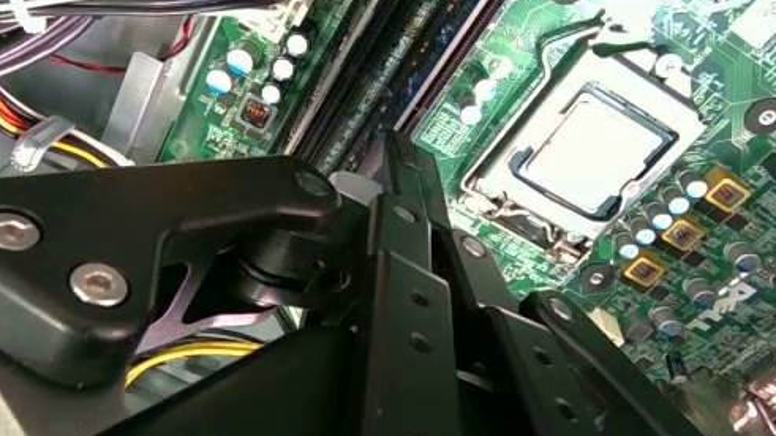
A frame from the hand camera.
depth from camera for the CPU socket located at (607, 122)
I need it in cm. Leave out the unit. 18.7
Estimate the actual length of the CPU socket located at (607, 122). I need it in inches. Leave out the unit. 2.9
